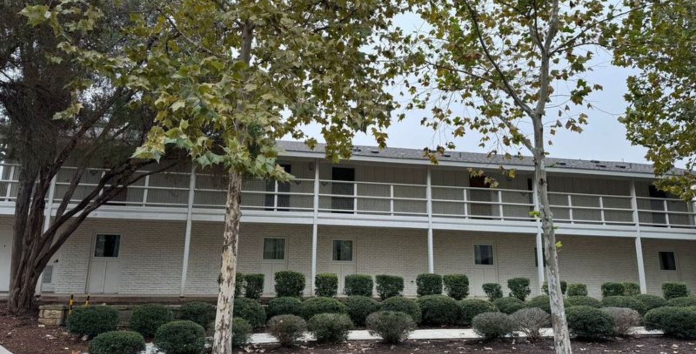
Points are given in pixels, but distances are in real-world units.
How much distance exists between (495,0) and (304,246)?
12.2 m

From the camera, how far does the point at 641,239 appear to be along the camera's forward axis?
767 inches

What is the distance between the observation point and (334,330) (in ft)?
29.2

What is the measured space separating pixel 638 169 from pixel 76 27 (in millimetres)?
22432

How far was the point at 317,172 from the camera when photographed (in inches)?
639

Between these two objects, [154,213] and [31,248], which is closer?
[31,248]

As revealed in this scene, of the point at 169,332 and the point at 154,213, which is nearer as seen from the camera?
the point at 169,332

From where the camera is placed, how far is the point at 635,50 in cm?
759

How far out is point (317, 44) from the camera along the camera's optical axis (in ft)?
21.5

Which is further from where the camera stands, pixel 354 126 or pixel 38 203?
pixel 38 203

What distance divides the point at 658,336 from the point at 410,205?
30.8 feet

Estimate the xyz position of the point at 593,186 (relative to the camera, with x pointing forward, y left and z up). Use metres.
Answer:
(19.95, -10.85, -0.42)

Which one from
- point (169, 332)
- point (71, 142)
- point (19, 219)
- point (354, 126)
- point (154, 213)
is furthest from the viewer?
point (154, 213)

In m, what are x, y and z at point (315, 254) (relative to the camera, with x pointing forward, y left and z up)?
(15.00, 1.09, -2.56)

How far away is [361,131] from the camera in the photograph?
691cm

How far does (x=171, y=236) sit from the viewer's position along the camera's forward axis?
16578 millimetres

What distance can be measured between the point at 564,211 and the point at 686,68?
1043cm

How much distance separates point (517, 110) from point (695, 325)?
6.44m

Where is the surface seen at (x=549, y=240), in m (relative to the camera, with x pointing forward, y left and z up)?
(5.88, -2.63, -0.83)

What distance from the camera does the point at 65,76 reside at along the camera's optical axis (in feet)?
26.2

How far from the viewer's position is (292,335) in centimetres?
866

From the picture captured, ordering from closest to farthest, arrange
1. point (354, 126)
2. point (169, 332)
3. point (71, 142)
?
point (354, 126), point (169, 332), point (71, 142)

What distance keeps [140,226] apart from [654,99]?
16.2 m
